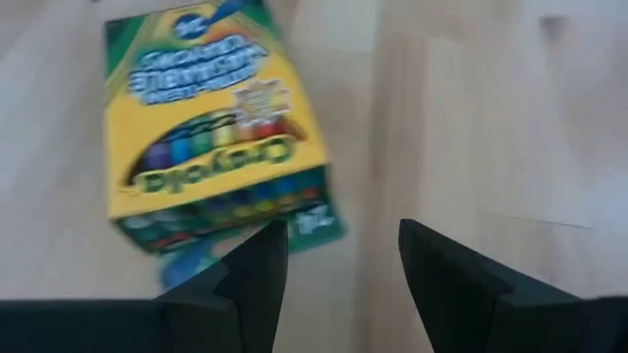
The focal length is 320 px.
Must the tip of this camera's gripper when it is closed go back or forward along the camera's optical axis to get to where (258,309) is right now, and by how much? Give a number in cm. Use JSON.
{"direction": "back", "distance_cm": 3.7}

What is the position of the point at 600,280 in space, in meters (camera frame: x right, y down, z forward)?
(0.105, 0.037, 0.116)

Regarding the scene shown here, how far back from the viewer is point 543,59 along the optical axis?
16.6 centimetres

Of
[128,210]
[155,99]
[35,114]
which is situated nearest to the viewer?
[128,210]

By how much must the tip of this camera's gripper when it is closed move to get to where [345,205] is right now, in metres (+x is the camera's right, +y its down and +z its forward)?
(0.002, -0.009, 0.018)

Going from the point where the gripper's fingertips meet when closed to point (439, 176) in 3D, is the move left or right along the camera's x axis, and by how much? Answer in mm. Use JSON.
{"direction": "right", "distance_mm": 42}

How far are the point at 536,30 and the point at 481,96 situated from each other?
2.51 inches

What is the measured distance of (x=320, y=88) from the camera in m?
0.154

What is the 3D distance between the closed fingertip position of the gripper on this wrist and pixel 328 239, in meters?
0.013

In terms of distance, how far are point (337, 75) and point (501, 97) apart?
8.1 centimetres

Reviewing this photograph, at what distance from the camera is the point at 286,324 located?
0.108m

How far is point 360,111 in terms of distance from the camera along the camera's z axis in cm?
14.8

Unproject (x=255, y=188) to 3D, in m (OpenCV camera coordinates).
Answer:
(-0.020, 0.003, 0.105)

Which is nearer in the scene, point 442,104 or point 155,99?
point 155,99

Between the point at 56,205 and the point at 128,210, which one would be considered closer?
the point at 128,210

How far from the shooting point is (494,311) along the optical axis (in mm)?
59

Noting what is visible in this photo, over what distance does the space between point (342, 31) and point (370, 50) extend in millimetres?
19

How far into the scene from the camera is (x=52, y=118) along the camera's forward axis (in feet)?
0.472

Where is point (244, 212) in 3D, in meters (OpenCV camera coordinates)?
(-0.025, 0.012, 0.112)

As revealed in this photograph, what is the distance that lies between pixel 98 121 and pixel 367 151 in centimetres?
12.2

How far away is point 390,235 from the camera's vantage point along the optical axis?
0.400ft

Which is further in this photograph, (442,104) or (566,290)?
(442,104)

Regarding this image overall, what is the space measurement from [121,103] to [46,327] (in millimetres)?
102

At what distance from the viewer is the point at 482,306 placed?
63 mm

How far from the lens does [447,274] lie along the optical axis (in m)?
0.075

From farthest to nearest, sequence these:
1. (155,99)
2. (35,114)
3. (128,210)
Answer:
(35,114), (155,99), (128,210)

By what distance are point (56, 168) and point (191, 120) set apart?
2.74 inches
